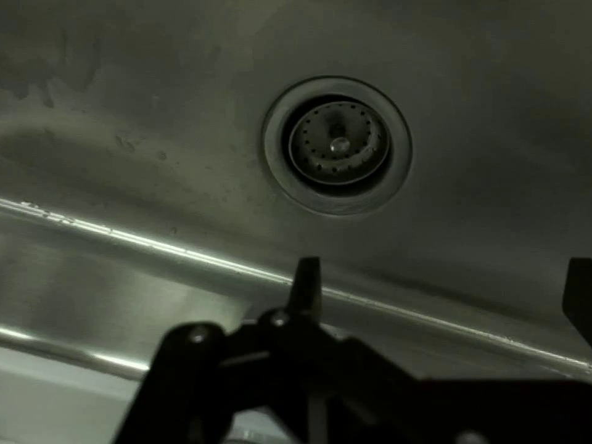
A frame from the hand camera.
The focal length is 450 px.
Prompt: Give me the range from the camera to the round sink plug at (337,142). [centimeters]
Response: Estimated at 35.8 cm.

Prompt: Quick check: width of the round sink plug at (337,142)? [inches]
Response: Around 3.1 in, I'd say.

